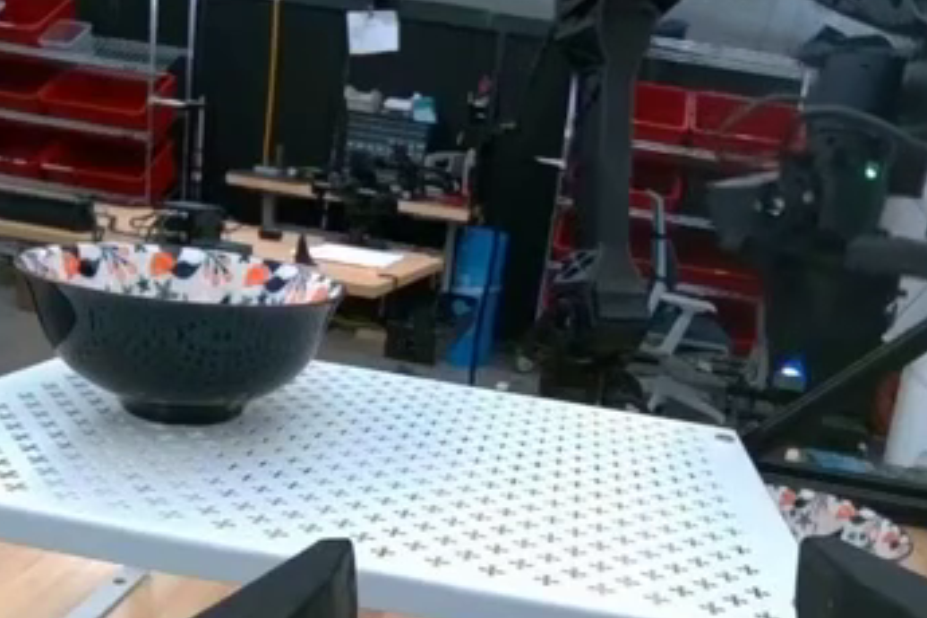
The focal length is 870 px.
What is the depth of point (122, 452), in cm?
29.1
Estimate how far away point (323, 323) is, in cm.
33.2
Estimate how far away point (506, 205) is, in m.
3.420
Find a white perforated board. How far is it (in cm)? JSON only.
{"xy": [549, 519], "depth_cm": 29.1}
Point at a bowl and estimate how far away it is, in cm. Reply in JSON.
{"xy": [186, 326], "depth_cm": 29.1}
